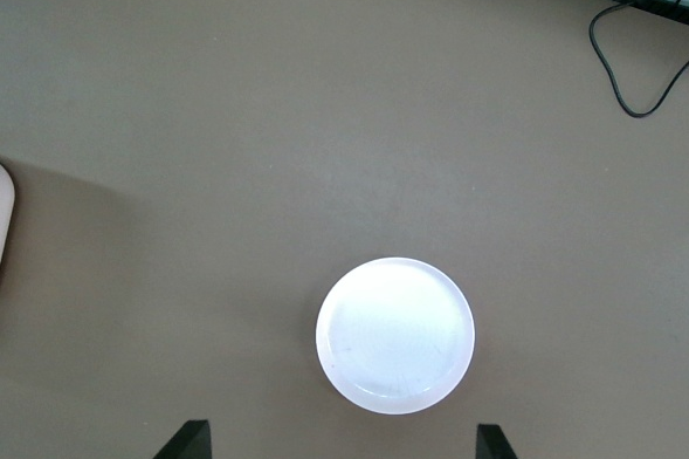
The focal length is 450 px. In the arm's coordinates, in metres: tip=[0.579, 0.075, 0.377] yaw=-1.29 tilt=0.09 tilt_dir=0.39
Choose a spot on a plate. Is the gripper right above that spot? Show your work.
Plate: at (395, 333)
Spot straight below the gripper: (368, 310)
Gap right in the image ~ 0.033 m
Gap up in the image ~ -0.027 m
Image right, in the arm's axes = (cos(yaw), sin(yaw)) = (cos(-1.29), sin(-1.29)) = (0.277, -0.961)
Image up, in the arm's axes = (-sin(yaw), cos(yaw)) = (0.961, 0.277)
Move = gap right * image right + gap up * image up = 0.033 * (0.277, -0.961) + (-0.027) * (0.961, 0.277) = (-0.017, -0.039) m
Target = tip + move = (0.579, 0.075) + (-0.017, -0.039) = (0.562, 0.036) m
Length of the move = sqrt((-0.017)**2 + (-0.039)**2) = 0.043 m
Lined up (within 0.02 m)? 0.043 >= 0.02, so no
